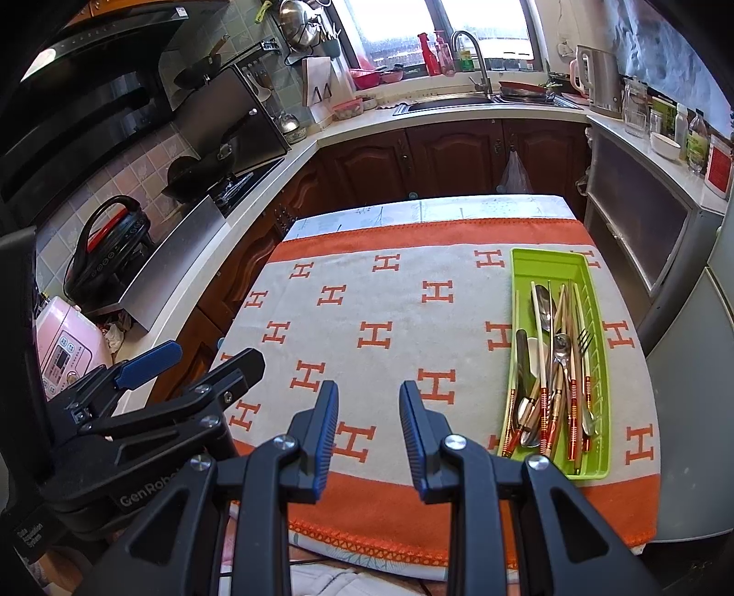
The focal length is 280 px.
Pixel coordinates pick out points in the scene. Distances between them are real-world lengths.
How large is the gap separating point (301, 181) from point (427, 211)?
53.6 cm

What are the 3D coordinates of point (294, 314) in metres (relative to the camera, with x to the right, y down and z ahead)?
(-0.125, -0.003, 0.466)

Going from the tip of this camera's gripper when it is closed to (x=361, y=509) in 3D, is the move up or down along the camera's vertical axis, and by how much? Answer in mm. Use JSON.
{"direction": "down", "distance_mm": 168}

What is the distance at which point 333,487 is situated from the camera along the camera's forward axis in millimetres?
270

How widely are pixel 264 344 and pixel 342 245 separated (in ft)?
0.831

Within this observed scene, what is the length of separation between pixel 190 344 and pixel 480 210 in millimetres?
652

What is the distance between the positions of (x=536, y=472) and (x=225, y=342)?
526 mm

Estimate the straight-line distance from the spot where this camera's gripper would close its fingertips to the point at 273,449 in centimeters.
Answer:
6.2

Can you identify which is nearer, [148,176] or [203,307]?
[203,307]

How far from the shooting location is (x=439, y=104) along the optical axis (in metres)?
0.904

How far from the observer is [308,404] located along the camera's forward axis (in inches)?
13.78

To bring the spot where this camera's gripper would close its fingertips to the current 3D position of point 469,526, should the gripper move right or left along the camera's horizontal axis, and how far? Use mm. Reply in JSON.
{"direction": "right", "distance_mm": 22}

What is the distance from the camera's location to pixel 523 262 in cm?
35.8

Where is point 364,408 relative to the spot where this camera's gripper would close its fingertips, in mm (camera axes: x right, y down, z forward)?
(-5, 74, 196)

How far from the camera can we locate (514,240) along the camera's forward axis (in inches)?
16.75

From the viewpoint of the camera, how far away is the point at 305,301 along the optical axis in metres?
0.479

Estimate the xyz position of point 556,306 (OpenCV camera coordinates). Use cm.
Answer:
(25.8, -1.4, 32.2)

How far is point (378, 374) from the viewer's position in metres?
0.350

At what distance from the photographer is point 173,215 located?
86.3cm

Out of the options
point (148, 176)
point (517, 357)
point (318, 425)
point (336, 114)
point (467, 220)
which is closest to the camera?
point (318, 425)

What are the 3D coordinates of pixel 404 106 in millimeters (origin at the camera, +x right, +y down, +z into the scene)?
(165, -940, 991)

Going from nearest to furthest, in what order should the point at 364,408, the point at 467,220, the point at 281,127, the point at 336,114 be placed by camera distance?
the point at 364,408, the point at 467,220, the point at 281,127, the point at 336,114

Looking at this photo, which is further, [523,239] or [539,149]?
[539,149]

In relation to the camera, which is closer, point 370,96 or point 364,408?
point 364,408

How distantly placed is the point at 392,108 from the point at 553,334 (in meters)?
1.226

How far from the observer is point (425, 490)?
66 millimetres

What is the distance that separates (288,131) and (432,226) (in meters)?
0.924
